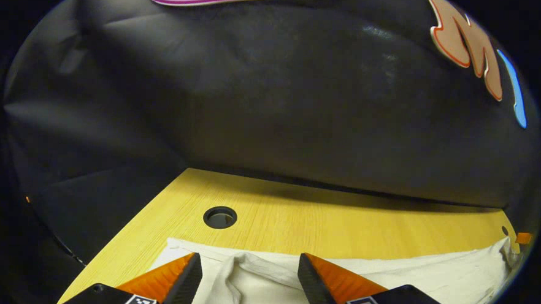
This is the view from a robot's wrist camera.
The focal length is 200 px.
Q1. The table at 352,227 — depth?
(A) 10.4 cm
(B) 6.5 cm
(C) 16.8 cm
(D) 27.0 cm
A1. (D) 27.0 cm

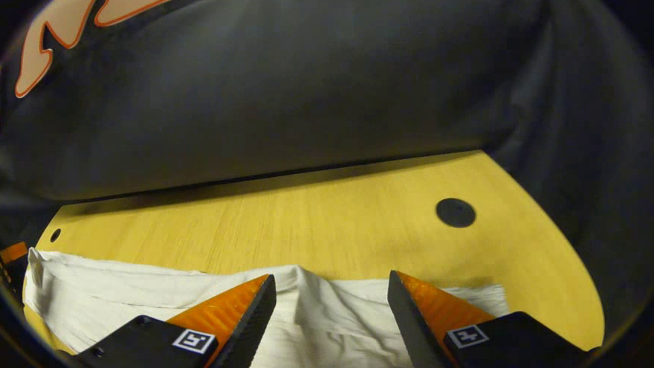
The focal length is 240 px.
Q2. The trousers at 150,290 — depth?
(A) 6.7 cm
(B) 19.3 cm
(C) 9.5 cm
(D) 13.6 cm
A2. (B) 19.3 cm

